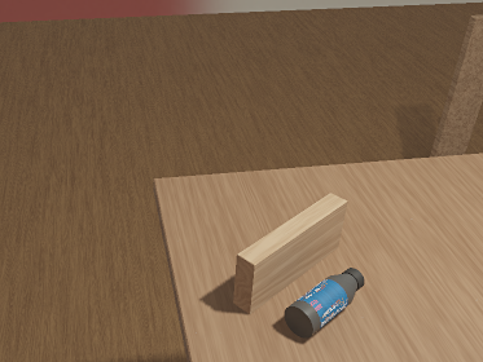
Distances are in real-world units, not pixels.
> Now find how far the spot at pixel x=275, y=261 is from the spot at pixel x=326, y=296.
76 millimetres
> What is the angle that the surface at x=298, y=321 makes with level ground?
90 degrees
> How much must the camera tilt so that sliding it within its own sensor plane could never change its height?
58 degrees
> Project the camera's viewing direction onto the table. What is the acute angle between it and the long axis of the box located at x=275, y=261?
39 degrees
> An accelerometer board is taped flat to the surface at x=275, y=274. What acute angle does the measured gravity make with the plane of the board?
0 degrees
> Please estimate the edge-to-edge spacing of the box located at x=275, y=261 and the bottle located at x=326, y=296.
40 millimetres
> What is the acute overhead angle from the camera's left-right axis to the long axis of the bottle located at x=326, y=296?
47 degrees
